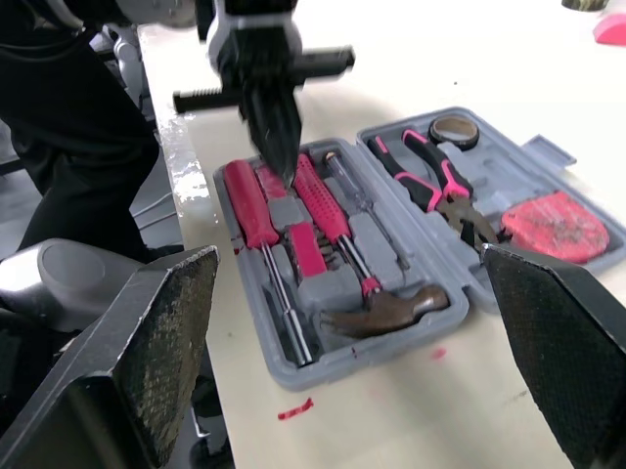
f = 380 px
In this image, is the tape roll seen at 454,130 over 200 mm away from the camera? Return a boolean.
True
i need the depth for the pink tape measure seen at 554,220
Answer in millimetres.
257 mm.
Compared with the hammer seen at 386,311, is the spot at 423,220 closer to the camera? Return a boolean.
False
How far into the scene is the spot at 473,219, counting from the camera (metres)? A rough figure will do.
0.27 m.
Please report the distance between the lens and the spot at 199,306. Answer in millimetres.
86 mm.
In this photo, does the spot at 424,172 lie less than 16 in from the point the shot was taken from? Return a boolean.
True
